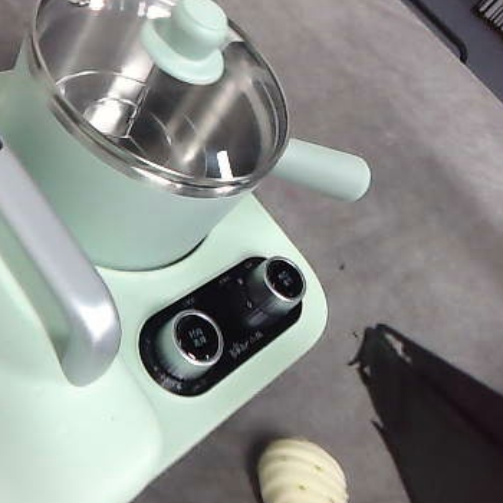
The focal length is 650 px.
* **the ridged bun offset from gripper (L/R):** 85 millimetres right.
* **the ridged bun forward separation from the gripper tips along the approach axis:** 197 millimetres.
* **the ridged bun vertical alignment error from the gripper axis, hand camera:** 227 millimetres down.
